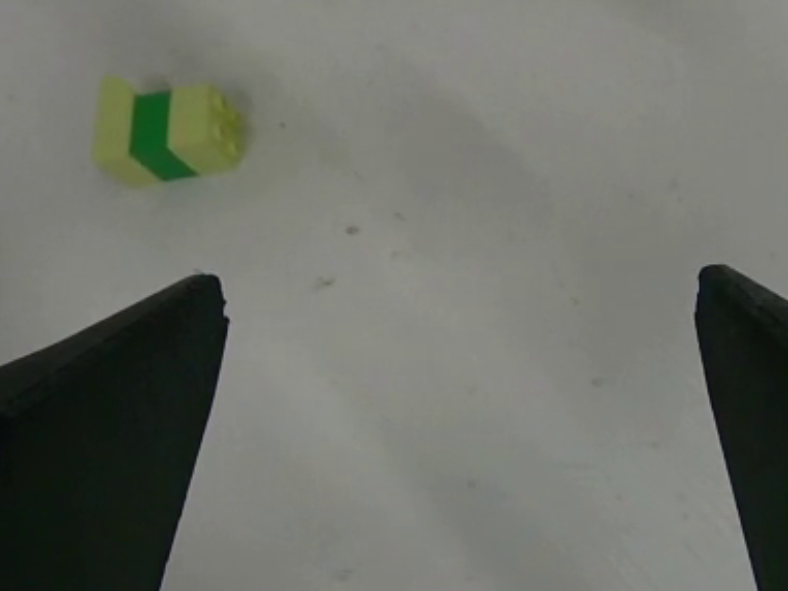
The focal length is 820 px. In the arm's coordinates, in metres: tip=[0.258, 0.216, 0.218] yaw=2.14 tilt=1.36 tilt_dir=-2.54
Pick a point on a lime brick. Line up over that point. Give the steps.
Lime brick: pixel (114, 125)
Spot straight below the gripper: (551, 460)
Gap right in the image ≈ -0.194 m
Gap up in the image ≈ 0.151 m
Image right, in the arm's axes = (cos(yaw), sin(yaw)) = (cos(2.14), sin(2.14)) = (-0.539, 0.842)
Image up, in the arm's axes = (-sin(yaw), cos(yaw)) = (-0.842, -0.539)
Move = gap right × image right + gap up × image up = -0.194 × (-0.539, 0.842) + 0.151 × (-0.842, -0.539) = (-0.023, -0.245) m
New position = tip + move = (0.258, 0.216) + (-0.023, -0.245) = (0.235, -0.029) m
Distance to move = √((-0.023)² + (-0.245)²) = 0.246 m
Lined up already (within 0.02 m)? 0.246 ≥ 0.02, so no
